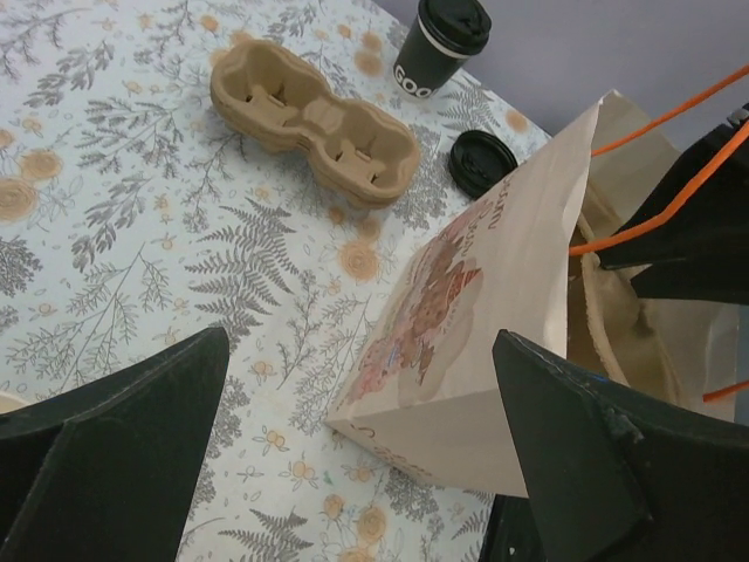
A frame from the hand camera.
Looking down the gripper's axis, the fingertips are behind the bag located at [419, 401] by three centimetres.
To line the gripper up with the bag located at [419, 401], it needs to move three centimetres to the right.
